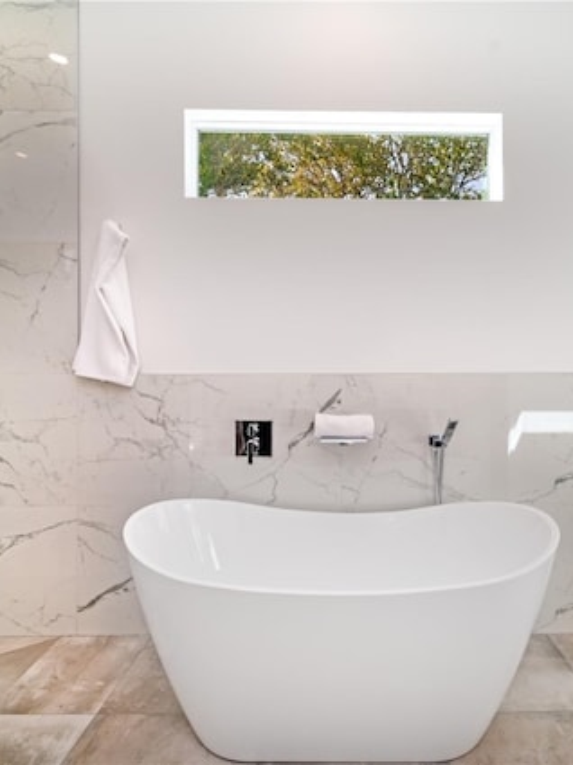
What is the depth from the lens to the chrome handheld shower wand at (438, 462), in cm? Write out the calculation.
Edge pixels: (451, 419), (434, 503)
Real size across the line of sight ≈ 35.4 cm
Apparent size = √((451 - 434)² + (503 - 419)²) = 86 px
Focal length ≈ 550 px
Distance = focal length × real size / apparent size = 550 × 35.4 / 86 = 226.4 cm
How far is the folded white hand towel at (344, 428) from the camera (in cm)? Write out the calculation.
Edge pixels: (313, 428), (375, 429)
Real size across the line of sight ≈ 23.9 cm
Apparent size = √((375 - 313)² + (429 - 428)²) = 62 px
Distance = focal length × real size / apparent size = 550 × 23.9 / 62 = 212.0 cm
